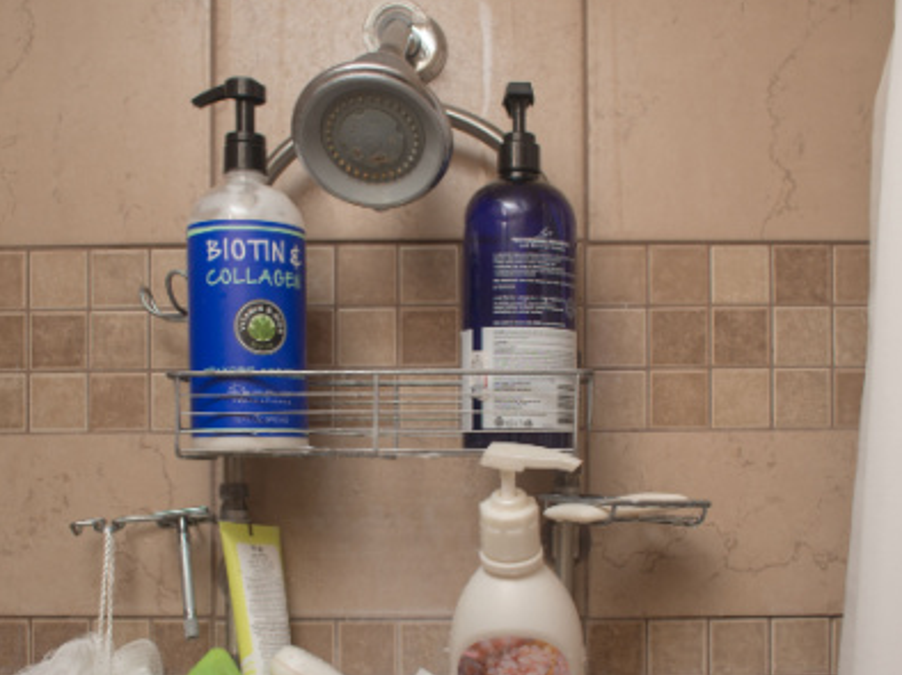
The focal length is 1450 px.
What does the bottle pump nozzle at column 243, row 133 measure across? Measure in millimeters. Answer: 42 millimeters
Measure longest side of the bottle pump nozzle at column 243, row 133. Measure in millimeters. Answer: 65 millimeters
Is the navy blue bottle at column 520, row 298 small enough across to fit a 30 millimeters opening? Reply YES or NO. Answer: NO
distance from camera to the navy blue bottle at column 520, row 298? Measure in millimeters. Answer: 1001 millimeters
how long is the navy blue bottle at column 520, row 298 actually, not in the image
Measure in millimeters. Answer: 248 millimeters
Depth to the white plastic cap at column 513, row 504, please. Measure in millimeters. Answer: 985 millimeters
